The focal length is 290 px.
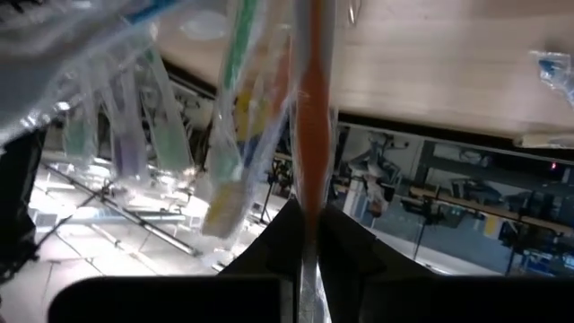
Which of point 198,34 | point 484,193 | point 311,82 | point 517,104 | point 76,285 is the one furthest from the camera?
point 484,193

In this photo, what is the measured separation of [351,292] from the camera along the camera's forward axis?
7.3 cm

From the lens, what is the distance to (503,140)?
1.482ft

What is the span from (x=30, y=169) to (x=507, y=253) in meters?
3.915

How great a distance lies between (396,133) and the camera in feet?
1.790

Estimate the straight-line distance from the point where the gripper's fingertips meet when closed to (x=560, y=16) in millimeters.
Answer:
211

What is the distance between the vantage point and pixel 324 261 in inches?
3.60

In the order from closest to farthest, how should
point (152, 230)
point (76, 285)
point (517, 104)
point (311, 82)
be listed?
point (76, 285) < point (311, 82) < point (517, 104) < point (152, 230)

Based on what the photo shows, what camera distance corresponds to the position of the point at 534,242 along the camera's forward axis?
2901 mm

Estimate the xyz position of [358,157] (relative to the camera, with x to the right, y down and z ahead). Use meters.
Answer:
(0.946, -0.090, 3.960)

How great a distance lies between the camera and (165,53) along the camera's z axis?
508 millimetres

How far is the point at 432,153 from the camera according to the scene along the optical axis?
133.83 inches

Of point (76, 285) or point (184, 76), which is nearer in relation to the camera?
point (76, 285)

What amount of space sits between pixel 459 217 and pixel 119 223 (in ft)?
14.735

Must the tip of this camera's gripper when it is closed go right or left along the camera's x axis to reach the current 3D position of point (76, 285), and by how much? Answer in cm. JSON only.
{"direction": "left", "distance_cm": 3.5}

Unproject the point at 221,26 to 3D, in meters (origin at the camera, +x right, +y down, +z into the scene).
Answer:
(-0.078, -0.158, 0.333)

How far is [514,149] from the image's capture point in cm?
45.1

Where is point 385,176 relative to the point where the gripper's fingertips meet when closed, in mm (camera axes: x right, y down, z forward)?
(1241, 140, 3659)

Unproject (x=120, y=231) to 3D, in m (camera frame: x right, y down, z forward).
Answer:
(-2.362, 0.953, 4.047)

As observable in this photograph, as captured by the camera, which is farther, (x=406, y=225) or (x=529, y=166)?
(x=406, y=225)

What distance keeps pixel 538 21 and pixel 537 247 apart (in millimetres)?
3687

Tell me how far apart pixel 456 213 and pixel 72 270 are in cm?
447.9

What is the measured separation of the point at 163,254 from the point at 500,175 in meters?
4.165

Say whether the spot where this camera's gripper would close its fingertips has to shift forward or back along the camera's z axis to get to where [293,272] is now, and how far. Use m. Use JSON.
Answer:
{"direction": "back", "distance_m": 0.049}

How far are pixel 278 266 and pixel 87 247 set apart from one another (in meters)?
4.637

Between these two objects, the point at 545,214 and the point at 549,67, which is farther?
the point at 545,214

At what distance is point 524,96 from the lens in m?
0.299
